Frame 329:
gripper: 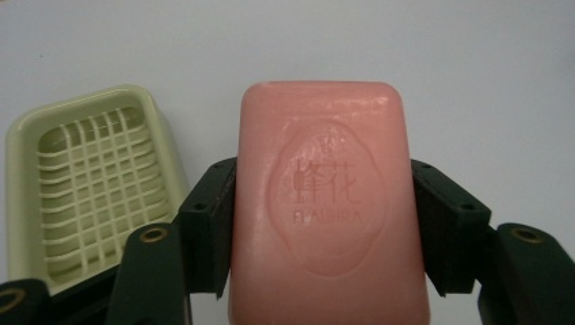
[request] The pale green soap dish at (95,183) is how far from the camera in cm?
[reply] 17.7
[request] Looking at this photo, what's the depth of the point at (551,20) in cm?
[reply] 29.4
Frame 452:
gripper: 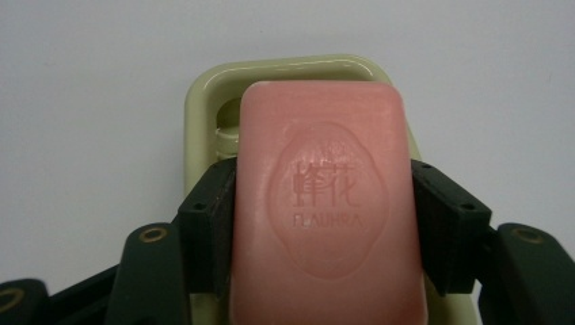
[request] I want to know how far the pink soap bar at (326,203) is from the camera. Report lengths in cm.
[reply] 7.6
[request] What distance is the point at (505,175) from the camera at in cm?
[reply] 14.2
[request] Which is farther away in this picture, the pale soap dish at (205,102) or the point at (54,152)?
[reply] point at (54,152)
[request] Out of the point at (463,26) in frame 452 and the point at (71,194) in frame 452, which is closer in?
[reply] point at (71,194) in frame 452
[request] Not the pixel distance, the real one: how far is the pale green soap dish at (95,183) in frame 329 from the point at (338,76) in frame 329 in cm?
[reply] 19.3
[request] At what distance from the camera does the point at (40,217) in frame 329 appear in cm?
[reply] 16.0
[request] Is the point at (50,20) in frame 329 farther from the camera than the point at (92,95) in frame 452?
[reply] yes
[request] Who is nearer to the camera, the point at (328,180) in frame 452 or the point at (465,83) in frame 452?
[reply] point at (328,180) in frame 452
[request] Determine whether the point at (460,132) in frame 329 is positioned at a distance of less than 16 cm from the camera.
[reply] no
